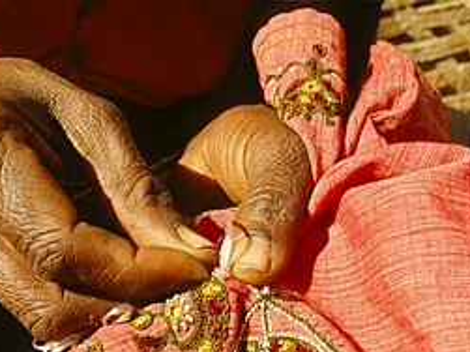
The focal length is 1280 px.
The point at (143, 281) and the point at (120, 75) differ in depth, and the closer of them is the point at (143, 281).
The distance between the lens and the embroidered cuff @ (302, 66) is 0.535m.
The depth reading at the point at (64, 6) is 0.519m.
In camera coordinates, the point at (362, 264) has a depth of 0.459m.
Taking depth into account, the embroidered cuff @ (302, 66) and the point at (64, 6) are 0.101m apart.
